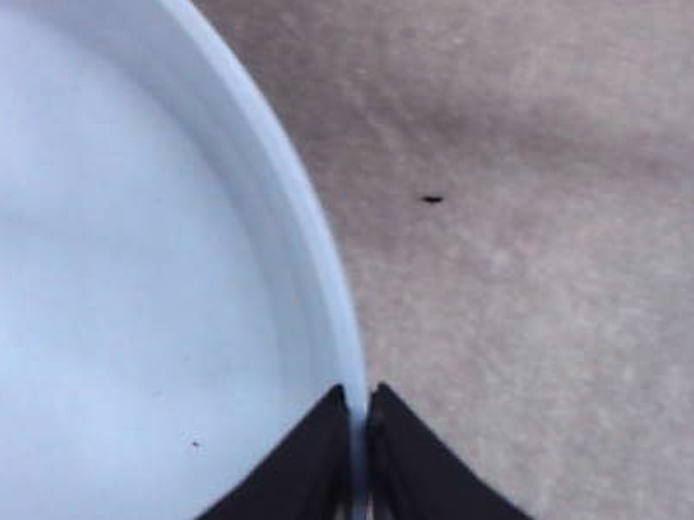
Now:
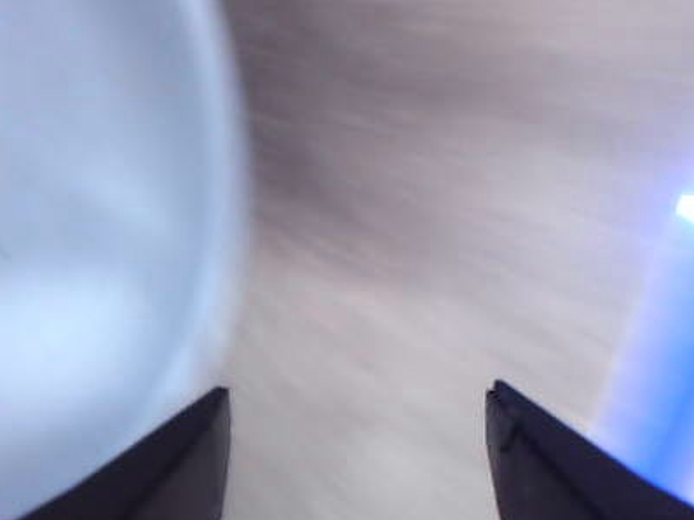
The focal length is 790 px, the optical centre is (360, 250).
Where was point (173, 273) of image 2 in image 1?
hidden
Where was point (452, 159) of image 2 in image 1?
[680, 418]
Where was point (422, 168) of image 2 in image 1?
[655, 422]
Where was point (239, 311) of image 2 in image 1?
hidden
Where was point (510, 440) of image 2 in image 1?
on the gripper
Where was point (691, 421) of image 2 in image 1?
out of view
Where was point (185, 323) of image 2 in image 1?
out of view
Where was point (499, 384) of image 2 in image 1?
on the gripper
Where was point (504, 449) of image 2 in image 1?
on the gripper
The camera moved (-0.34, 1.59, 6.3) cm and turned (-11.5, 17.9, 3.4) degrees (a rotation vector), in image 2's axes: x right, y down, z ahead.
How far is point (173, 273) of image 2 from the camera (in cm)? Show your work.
In image 1: hidden, so can't triangulate
Depth by eye: about 16.6 cm
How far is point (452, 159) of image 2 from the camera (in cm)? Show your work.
In image 1: (680, 418)
Lens distortion: small
Without the rotation = (680, 418) rotated by (11.5, -17.9, -3.4) degrees = (417, 239)
Shift in y = 239 - 159 = 80 px
Pixels from centre = 239 - 250 = -11 px
Depth = (focal length * move down - pixels from centre * move ahead) / shift = (790 * 1.59 - (-11) * 6.3) / 80 = (1256.1 - (-69.3)) / 80 = 1325.4 / 80 = 16.6 cm
